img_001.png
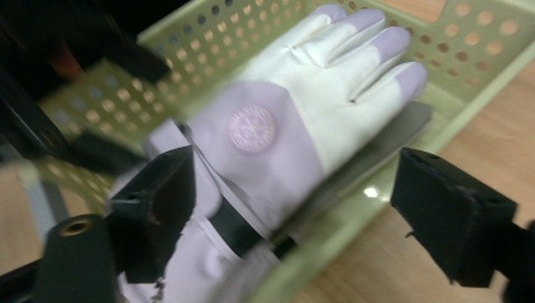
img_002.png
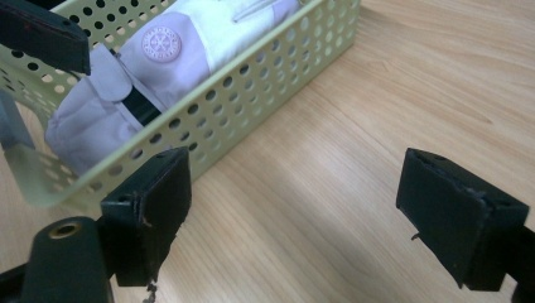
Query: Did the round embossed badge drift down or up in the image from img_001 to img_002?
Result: up
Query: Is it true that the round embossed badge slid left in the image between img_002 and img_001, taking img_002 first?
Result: no
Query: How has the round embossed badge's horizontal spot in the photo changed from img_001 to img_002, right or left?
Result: left
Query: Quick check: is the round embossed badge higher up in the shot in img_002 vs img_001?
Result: yes
